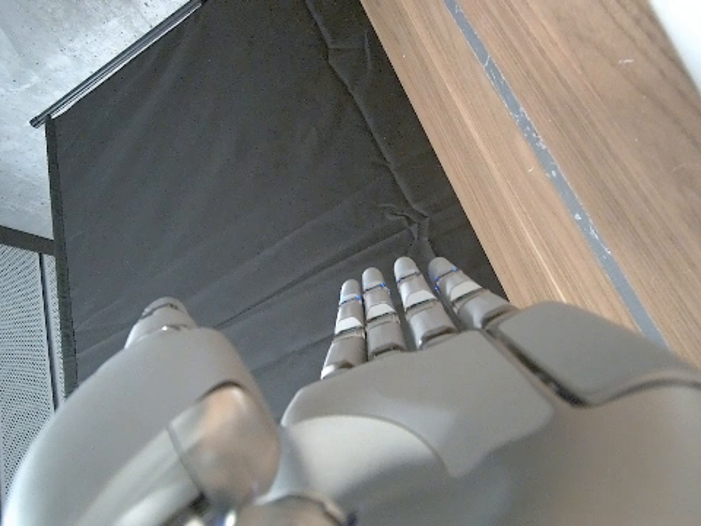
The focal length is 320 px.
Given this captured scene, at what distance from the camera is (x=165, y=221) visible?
27.57 inches

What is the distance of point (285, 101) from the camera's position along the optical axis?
0.693 meters

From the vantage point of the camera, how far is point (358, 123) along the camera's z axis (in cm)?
63.4

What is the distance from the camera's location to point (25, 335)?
4.052ft

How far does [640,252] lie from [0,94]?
1445mm

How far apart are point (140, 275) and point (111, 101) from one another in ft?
1.583

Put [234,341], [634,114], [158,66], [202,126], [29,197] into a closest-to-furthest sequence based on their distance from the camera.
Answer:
1. [634,114]
2. [234,341]
3. [202,126]
4. [158,66]
5. [29,197]

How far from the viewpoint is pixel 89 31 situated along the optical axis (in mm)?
872

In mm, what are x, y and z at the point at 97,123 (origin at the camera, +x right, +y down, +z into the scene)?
(-667, -336, 843)

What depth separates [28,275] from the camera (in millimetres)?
1334

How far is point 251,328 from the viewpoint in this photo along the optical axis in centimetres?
58.7

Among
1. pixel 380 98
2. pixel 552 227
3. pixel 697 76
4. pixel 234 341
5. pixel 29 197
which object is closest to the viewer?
pixel 697 76

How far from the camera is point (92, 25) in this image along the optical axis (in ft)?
2.833

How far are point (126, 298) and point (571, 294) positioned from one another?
780 mm

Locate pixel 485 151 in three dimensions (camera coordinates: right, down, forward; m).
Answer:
(0.154, -0.117, 0.382)

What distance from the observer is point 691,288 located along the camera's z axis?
19.0 centimetres

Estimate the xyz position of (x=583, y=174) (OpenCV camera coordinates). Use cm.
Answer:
(16.6, -5.8, 24.0)

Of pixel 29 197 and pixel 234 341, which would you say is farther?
pixel 29 197

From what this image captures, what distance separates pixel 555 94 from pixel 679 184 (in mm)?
98

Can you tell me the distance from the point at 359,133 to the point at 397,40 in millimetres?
149

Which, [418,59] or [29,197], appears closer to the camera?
[418,59]

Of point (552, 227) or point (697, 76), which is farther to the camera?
point (552, 227)

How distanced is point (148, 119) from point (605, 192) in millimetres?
923
